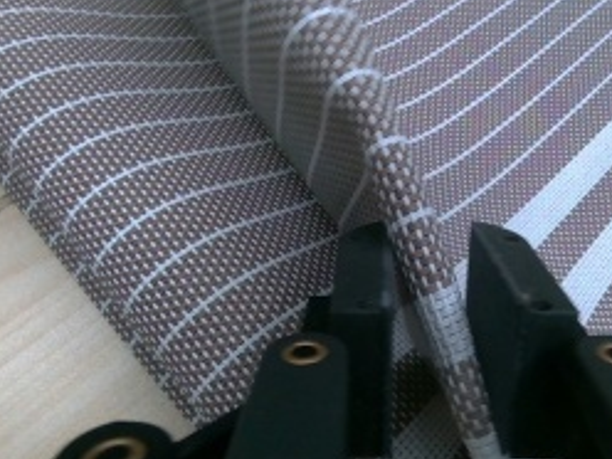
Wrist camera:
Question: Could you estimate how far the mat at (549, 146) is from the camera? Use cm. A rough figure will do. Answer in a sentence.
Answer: The mat at (549, 146) lies at roughly 18 cm from the camera.

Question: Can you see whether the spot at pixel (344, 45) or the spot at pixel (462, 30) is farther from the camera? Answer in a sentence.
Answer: Of the two, the spot at pixel (344, 45) and the spot at pixel (462, 30), the farther is the spot at pixel (462, 30).

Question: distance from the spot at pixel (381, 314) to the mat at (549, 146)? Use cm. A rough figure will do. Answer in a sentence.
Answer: Measured in 3D, the distance from the spot at pixel (381, 314) to the mat at (549, 146) is 13 cm.

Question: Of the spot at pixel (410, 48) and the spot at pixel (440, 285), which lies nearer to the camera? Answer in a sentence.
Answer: Looking at the spot at pixel (410, 48) and the spot at pixel (440, 285), what sits nearer the lens is the spot at pixel (440, 285).

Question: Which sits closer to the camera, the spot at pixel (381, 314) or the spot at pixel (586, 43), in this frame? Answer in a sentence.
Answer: Measured from the camera, the closer of the spot at pixel (381, 314) and the spot at pixel (586, 43) is the spot at pixel (381, 314).

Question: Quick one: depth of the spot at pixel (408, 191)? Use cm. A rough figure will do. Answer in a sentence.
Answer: From the viewpoint of this photo, the spot at pixel (408, 191) is 9 cm away.

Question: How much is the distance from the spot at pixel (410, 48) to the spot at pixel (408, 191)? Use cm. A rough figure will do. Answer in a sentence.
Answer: As the crow flies, the spot at pixel (410, 48) to the spot at pixel (408, 191) is 13 cm.

